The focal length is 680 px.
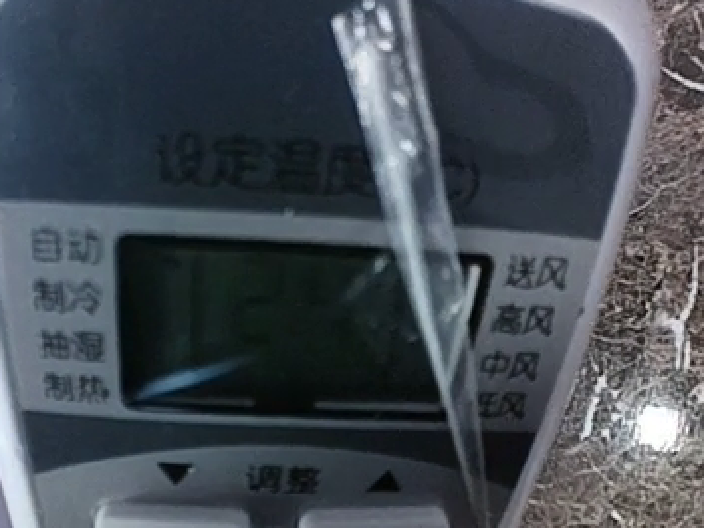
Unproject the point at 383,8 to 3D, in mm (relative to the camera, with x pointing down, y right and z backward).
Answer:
(-17, 2, -44)

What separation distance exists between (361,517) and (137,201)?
0.120 ft

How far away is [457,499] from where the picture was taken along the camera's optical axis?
64 millimetres

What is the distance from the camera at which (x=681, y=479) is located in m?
0.33

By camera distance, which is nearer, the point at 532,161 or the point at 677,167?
the point at 532,161

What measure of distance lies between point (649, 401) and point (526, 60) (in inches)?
14.12

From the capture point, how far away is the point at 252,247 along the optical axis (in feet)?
0.17

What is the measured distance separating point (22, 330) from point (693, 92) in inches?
16.69

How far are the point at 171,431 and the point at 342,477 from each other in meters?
0.02

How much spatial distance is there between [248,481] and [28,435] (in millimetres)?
21

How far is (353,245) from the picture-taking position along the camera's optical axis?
5.1 centimetres

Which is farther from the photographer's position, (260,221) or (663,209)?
(663,209)

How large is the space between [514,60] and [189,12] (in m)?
0.02

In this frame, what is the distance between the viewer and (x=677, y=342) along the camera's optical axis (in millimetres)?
353

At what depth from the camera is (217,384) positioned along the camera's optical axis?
0.06 meters

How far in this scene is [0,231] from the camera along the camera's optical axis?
0.155 ft

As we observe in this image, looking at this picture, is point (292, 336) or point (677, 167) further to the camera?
point (677, 167)

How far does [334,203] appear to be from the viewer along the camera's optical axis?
5.0cm

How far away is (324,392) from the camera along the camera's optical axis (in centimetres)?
5.6

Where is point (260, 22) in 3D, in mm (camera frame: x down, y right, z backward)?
(-16, -6, -44)

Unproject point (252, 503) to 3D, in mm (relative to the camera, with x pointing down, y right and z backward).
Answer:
(22, -9, -61)
